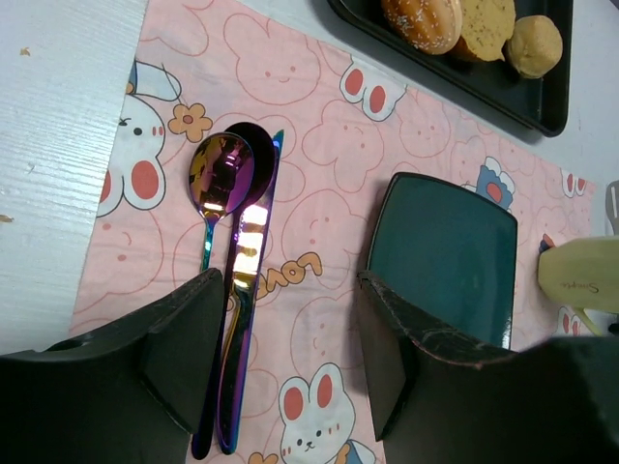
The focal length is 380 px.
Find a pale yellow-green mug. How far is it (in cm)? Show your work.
Position in the image: (576, 271)
Edge pixels: (578, 239), (578, 316)
Span in pixels = 316 − 239 = 77 px
True span ≈ 8.4 cm
Depth = focal length × true span / span in pixels = 380 × 8.4 / 77 = 41.5 cm
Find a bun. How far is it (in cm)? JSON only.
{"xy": [488, 19], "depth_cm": 36.5}
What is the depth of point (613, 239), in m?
0.375
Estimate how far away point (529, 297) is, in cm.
41.6
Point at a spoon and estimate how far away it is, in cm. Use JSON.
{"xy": [256, 137], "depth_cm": 24.1}
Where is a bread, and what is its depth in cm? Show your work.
Position in the image: (428, 24)
Edge pixels: (393, 27), (460, 27)
Span in pixels = 460 − 393 = 67 px
True span ≈ 5.3 cm
Depth = focal length × true span / span in pixels = 380 × 5.3 / 67 = 30.1 cm
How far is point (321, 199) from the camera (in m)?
0.284
